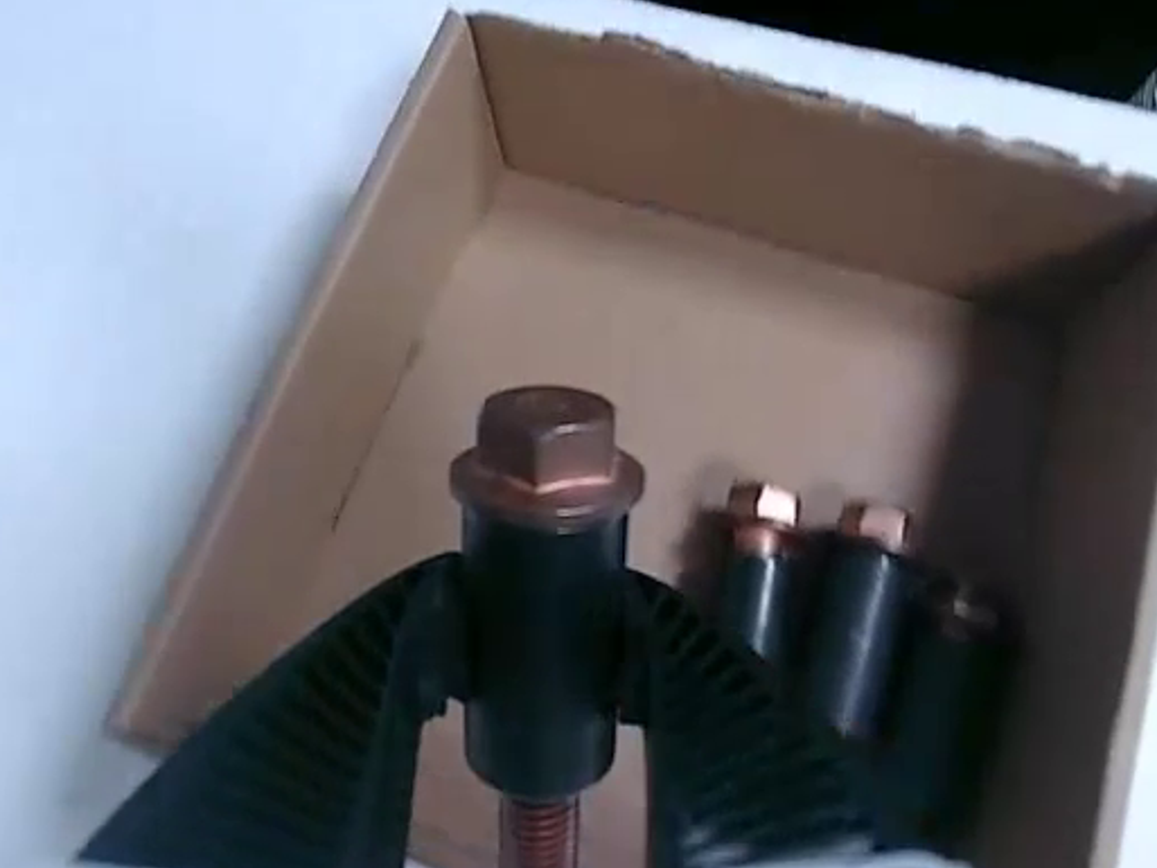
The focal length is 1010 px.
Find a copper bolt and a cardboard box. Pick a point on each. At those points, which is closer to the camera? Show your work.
Copper bolt: pixel (876, 524), depth ≈ 20.8 cm
Cardboard box: pixel (831, 298), depth ≈ 24.5 cm
Compare the depths: 20.8 < 24.5
Closer to the camera: copper bolt
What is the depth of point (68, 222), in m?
0.270
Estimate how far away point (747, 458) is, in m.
0.231
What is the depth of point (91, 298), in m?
0.261
